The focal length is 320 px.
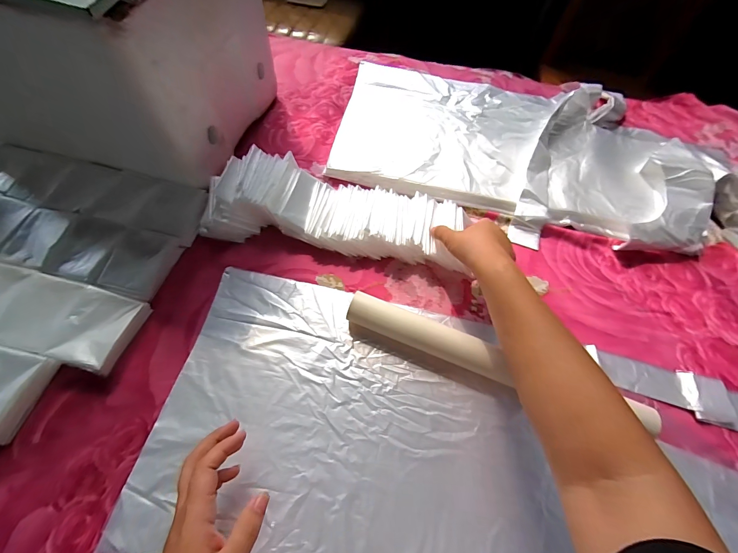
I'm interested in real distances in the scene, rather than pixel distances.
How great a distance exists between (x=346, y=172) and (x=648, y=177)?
49.8cm

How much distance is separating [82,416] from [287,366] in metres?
0.222

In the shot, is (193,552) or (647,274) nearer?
(193,552)

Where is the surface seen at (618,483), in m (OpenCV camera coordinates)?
(0.158, 0.131, 0.200)

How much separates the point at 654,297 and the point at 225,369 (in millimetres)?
585

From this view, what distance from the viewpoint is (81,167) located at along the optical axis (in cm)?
45.2

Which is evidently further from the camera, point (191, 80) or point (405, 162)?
point (405, 162)

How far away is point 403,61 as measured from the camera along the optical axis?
69.5 cm

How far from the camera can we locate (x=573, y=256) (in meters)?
0.477

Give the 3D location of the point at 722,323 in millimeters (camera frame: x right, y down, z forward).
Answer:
(483, 64, 432)

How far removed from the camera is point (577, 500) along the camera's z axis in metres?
0.216

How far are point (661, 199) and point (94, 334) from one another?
801 millimetres

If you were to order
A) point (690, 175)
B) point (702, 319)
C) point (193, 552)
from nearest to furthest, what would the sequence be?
point (193, 552)
point (702, 319)
point (690, 175)

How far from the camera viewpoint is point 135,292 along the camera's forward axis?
0.389 metres

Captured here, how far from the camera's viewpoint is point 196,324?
0.401 m

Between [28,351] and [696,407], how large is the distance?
764 millimetres

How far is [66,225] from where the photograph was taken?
0.421 metres

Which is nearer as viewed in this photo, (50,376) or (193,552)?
(193,552)

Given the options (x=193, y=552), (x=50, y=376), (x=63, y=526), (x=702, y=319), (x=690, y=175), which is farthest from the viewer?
(x=690, y=175)

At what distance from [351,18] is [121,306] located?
121.7 centimetres

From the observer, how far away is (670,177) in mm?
498

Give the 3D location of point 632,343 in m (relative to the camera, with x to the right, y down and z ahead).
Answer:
(0.345, 0.088, 0.414)

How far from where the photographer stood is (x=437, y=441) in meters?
0.351
